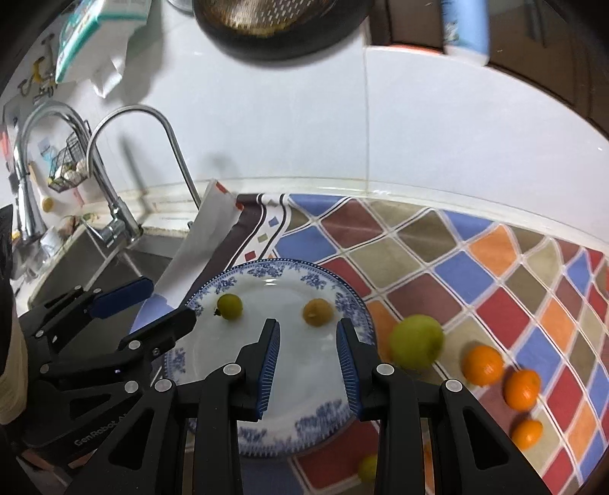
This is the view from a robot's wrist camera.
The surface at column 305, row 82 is 20 cm above the work surface.
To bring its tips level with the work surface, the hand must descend 9 cm.
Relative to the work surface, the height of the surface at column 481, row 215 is 4 cm.
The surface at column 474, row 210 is 5 cm above the work surface.
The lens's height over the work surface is 21 cm.
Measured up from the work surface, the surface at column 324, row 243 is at 0 cm.
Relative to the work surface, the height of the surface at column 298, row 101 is 18 cm.
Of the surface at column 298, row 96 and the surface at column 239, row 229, the surface at column 239, row 229 is lower.
